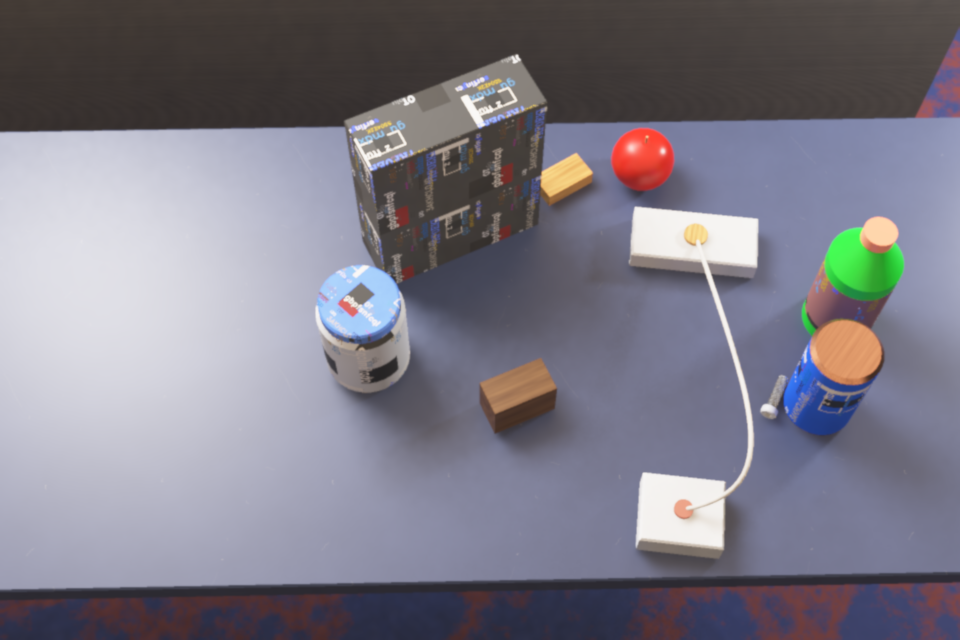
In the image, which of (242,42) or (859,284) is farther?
(242,42)

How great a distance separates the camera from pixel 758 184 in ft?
4.520

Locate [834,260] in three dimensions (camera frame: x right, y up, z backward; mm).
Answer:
(328, 55, -1196)

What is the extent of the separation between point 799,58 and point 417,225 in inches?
32.42

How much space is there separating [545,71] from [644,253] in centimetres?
61.0

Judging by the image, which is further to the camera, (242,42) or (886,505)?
(242,42)

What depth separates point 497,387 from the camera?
3.983 ft

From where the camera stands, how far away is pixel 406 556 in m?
1.186

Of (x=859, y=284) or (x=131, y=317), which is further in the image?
(x=131, y=317)

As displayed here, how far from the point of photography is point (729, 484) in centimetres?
121.9

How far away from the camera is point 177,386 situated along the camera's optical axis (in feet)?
4.156

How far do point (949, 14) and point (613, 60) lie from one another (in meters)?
0.456

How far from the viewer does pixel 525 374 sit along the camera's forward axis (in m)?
1.220

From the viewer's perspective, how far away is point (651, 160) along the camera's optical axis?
1.326 metres

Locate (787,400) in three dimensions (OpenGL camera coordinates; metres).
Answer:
(0.295, -0.077, -1.239)

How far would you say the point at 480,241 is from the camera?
1327mm

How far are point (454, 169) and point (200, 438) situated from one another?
355 mm
